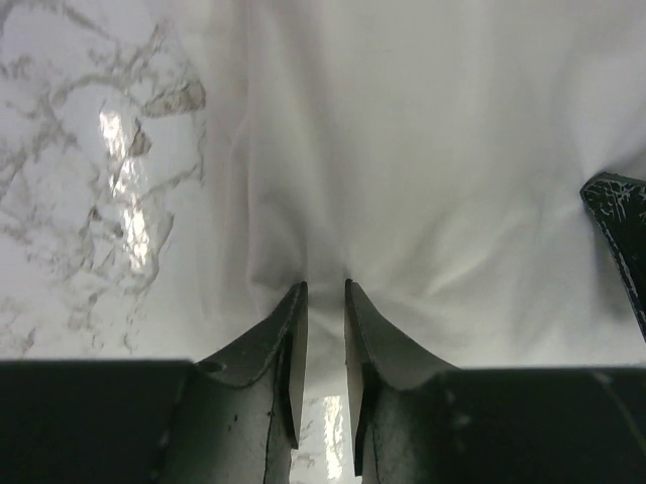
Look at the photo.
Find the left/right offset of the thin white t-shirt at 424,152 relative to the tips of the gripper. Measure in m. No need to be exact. right 0.04 m
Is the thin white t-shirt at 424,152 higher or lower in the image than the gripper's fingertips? higher
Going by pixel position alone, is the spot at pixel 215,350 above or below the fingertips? below
